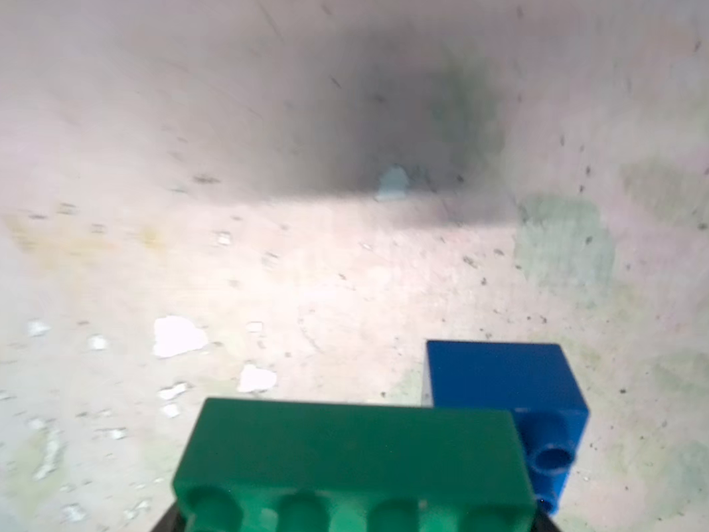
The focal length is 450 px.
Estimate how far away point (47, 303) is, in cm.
17.0
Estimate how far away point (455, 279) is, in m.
0.163
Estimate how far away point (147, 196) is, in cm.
15.0
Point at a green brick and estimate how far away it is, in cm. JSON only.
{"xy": [324, 496], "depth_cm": 7.2}
